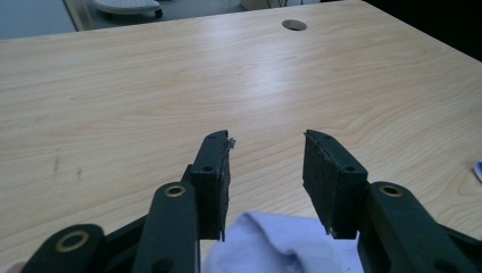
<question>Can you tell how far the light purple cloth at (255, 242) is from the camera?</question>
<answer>19.8 cm.</answer>
